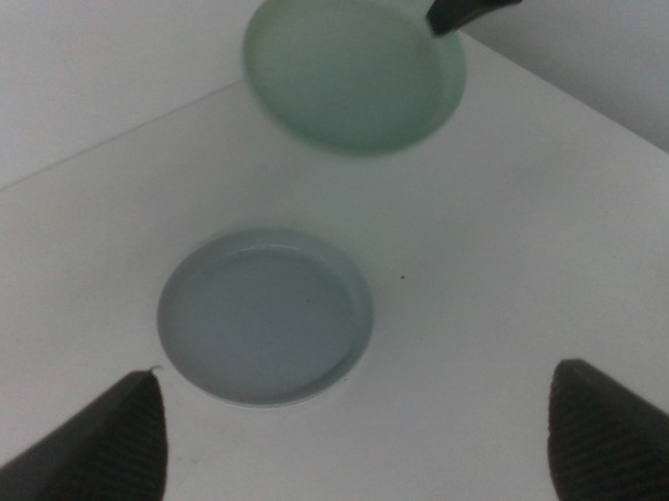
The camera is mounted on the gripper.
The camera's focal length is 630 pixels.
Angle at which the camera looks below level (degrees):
51
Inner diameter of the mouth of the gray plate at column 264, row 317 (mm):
169
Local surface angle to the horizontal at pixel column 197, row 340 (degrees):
3
